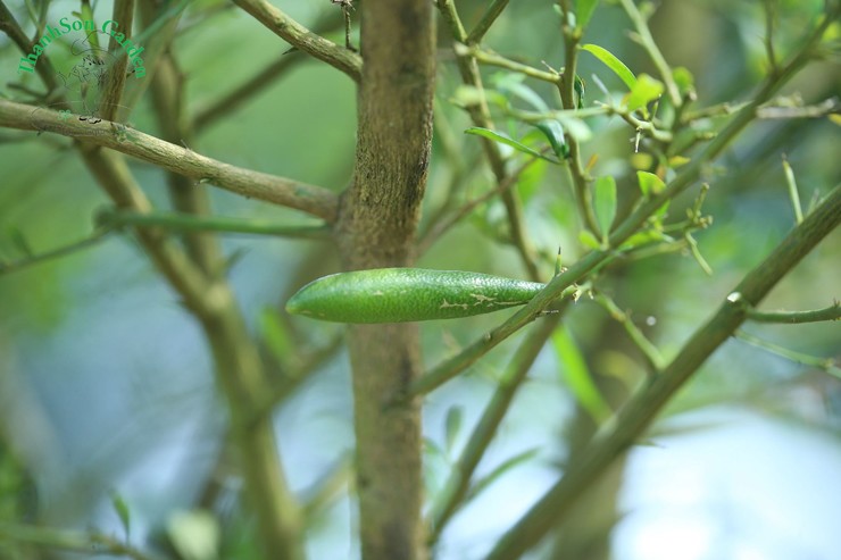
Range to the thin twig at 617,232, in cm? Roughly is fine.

40

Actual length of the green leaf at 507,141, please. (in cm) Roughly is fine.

3

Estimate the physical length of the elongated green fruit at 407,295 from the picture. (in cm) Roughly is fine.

7

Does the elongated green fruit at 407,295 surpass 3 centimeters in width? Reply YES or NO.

NO

